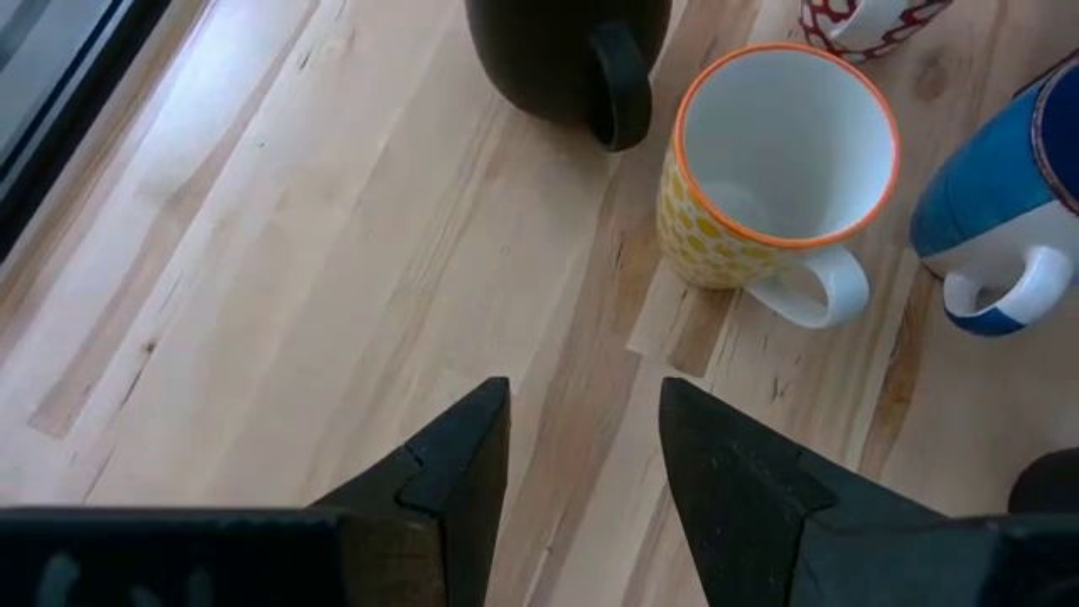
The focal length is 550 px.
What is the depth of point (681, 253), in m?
0.263
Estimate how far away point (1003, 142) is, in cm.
22.1
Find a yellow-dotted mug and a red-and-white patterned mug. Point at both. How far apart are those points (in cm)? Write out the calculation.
Yellow-dotted mug: pixel (781, 166), depth ≈ 26.8 cm
Red-and-white patterned mug: pixel (855, 27), depth ≈ 26.6 cm
Offset in the image plane ≈ 7.7 cm
Depth offset = 26.8 - 26.6 = 0.2 cm
Straight-line distance = sqrt(offset in the image plane^2 + depth offset^2) = sqrt(7.7^2 + 0.2^2) = 7.7 cm
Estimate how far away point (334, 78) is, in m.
0.341
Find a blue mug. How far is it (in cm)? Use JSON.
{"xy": [995, 225], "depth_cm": 23.1}
